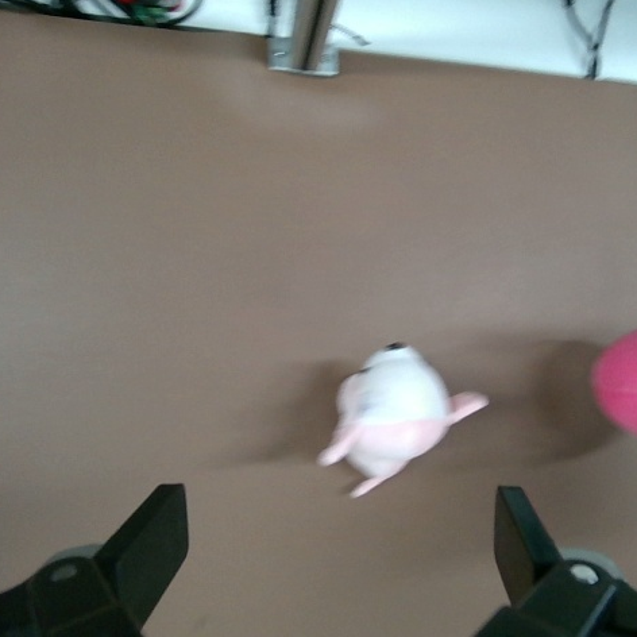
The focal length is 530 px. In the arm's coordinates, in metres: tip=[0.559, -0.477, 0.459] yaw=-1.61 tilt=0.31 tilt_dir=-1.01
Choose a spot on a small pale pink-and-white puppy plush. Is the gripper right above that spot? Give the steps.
Small pale pink-and-white puppy plush: pixel (398, 410)
Where the gripper would land: (265, 408)
Gap right in the picture: about 0.113 m
Gap up in the picture: about 0.005 m
Picture right, in the arm's axes = (cos(yaw), sin(yaw)) = (cos(-1.61), sin(-1.61)) = (-0.039, -0.999)
Picture up, in the arm's axes = (-sin(yaw), cos(yaw)) = (0.999, -0.039)
Move = gap right * picture right + gap up * picture up = 0.113 * (-0.039, -0.999) + 0.005 * (0.999, -0.039) = (0.001, -0.113) m
Target = tip + move = (0.559, -0.477) + (0.001, -0.113) = (0.560, -0.590) m
Distance to move = sqrt(0.001^2 + (-0.113)^2) = 0.113 m
Lined up (within 0.02 m)? 0.113 >= 0.02, so no
